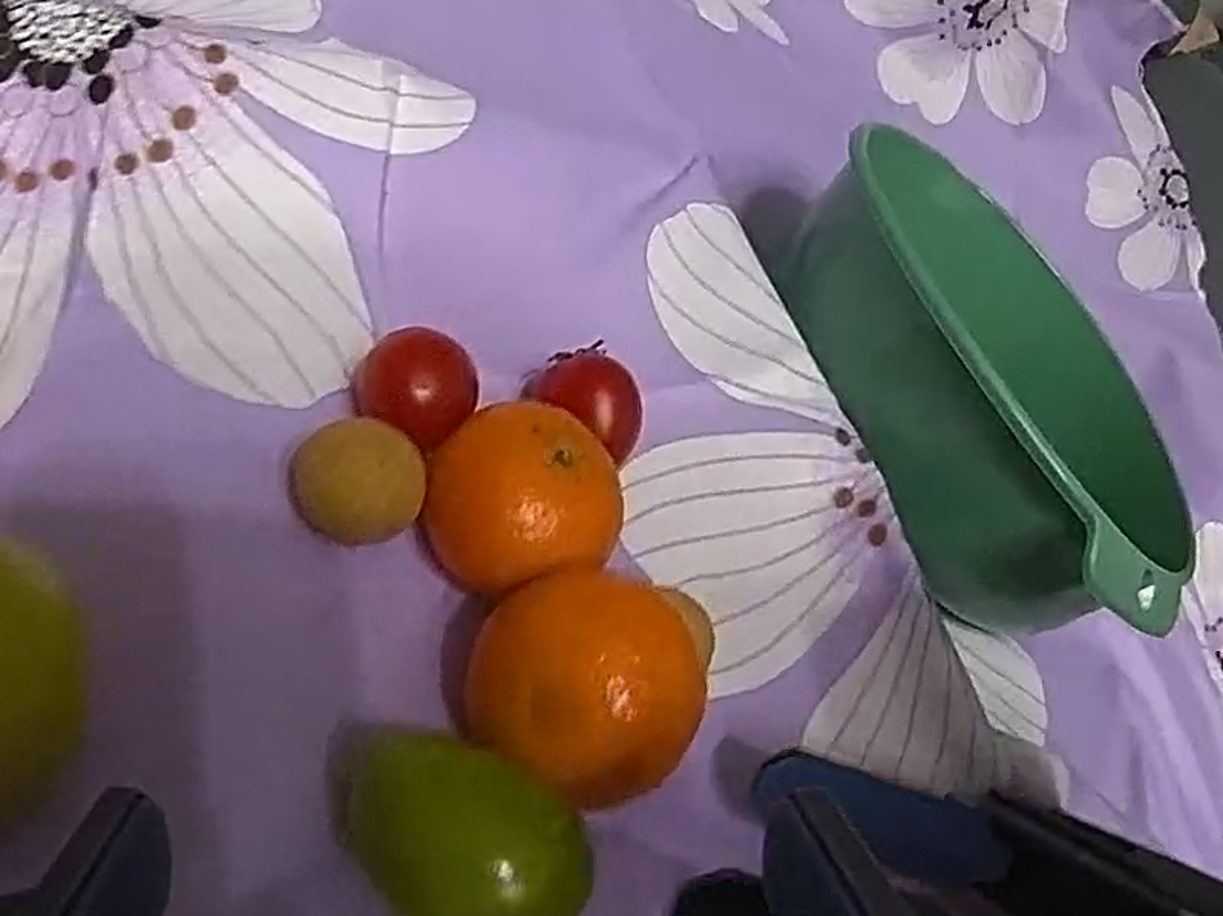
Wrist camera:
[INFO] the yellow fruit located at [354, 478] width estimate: 27 mm
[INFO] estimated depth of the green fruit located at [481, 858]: 141 mm
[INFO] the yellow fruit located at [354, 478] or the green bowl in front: the yellow fruit
